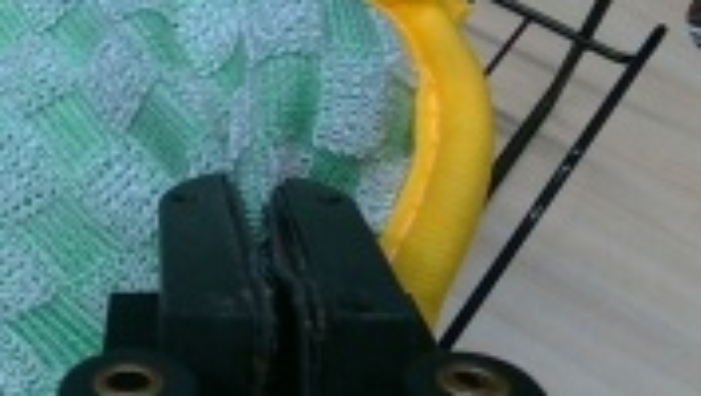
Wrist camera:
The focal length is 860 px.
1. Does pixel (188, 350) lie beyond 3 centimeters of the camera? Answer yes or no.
Yes.
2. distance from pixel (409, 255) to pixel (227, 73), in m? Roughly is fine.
0.04 meters.
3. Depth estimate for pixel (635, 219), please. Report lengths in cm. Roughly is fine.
28 centimeters.
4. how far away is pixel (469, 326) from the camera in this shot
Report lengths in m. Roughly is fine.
0.26 meters.
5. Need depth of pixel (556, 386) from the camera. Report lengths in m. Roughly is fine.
0.25 meters.
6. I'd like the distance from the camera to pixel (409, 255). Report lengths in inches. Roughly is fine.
5 inches.
